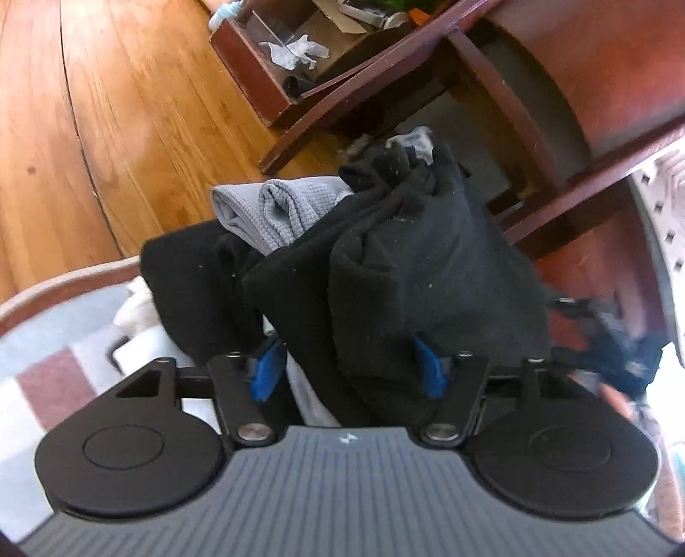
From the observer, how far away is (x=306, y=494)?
0.165 ft

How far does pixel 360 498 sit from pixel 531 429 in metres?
0.042

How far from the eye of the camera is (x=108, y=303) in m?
0.257

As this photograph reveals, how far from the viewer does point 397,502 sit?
4.8cm

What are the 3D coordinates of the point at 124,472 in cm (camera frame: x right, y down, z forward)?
(-4.7, 4.0, 4.5)

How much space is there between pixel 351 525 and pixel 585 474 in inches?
1.98

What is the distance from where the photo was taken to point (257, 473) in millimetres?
54

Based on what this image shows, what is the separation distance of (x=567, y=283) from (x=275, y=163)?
2.278 ft

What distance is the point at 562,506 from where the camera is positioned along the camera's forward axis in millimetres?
41

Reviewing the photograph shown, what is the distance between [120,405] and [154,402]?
0.011 metres

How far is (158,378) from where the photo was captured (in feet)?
0.272

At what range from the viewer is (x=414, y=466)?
0.056 meters

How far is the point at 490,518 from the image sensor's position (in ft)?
0.143

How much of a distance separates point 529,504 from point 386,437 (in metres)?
0.036

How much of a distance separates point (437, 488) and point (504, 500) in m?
0.015

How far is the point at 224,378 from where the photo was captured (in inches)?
3.41

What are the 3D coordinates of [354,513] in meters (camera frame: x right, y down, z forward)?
(0.001, 0.041, 0.047)

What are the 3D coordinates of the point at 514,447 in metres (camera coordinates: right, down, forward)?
(0.035, 0.036, 0.056)
